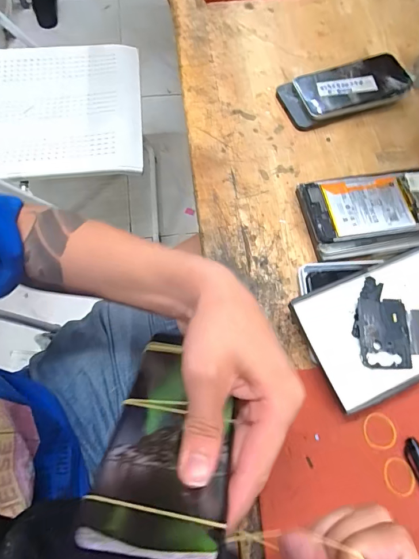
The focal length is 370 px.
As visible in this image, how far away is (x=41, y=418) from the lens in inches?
16.08

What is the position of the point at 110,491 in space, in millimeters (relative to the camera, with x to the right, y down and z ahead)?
(-51, 110, 205)

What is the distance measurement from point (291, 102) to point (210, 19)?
18.5cm

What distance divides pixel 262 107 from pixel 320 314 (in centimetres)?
27.7

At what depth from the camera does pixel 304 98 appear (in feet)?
1.464

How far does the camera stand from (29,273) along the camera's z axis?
13.44 inches

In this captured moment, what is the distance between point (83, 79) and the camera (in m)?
0.814

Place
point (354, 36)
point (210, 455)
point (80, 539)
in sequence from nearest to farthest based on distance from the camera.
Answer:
point (80, 539), point (210, 455), point (354, 36)

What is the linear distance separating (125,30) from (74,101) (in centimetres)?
81.3

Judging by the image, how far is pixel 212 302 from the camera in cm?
24.1

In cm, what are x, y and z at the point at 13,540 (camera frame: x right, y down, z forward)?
(-12.2, 16.2, 25.1)

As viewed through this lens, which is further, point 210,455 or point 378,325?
point 378,325

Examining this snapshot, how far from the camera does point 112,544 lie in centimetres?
18.7

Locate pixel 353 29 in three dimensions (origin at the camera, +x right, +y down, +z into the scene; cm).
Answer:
(20.6, -35.9, 49.6)

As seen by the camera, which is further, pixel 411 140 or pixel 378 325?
pixel 411 140

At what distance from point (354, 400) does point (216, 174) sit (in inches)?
10.86

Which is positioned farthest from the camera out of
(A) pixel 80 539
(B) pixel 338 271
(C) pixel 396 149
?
(C) pixel 396 149

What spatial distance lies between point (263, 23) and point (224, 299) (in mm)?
462

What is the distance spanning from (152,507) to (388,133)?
1.492 feet

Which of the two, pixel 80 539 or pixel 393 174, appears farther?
pixel 393 174

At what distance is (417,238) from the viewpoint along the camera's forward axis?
380 millimetres

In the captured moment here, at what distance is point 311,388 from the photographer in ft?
1.131

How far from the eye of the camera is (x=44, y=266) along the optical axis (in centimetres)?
33.1
